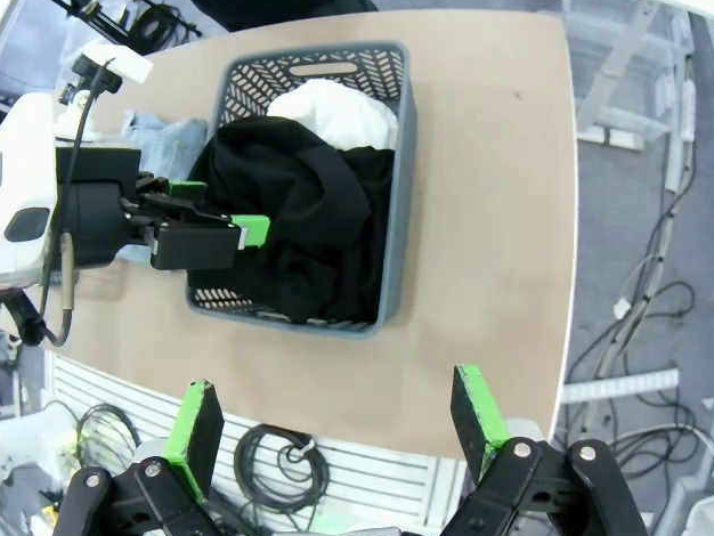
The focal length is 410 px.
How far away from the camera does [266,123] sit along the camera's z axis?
372 mm

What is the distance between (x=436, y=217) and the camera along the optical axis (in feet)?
1.596

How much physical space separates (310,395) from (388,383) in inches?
4.06

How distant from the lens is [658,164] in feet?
3.842

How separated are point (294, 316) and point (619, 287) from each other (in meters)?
1.229

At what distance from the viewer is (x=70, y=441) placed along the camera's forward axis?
766 mm

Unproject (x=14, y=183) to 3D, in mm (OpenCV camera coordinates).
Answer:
(-154, -40, 138)

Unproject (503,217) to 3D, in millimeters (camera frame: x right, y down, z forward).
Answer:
(172, -60, 464)

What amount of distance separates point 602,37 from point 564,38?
1.065 metres

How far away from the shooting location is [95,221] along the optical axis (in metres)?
0.206

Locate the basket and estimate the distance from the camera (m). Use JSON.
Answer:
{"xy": [395, 200], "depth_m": 0.372}

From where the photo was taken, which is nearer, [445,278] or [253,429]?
[445,278]

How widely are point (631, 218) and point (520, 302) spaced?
3.523 feet

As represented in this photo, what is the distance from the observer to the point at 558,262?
0.442m

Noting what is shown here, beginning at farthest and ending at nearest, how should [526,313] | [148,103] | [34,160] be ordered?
[148,103] → [526,313] → [34,160]

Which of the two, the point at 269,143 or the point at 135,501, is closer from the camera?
the point at 135,501

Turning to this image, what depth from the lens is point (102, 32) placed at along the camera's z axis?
135.1 cm

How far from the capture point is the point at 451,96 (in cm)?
49.2
